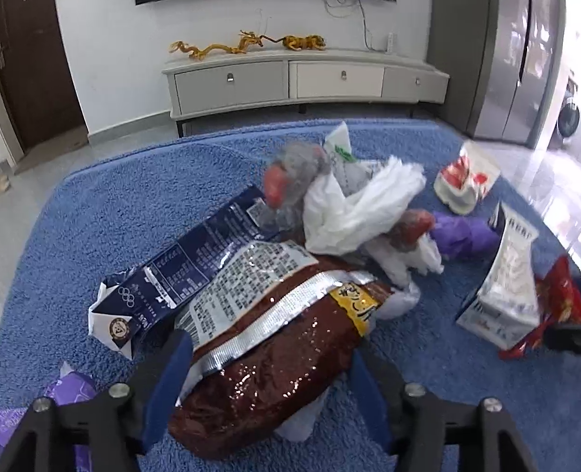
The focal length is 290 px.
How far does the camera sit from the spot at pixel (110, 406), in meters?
0.055

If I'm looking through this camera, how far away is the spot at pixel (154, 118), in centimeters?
151.9

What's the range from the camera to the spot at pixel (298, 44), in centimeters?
137.6

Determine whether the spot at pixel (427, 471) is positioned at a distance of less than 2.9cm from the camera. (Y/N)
N

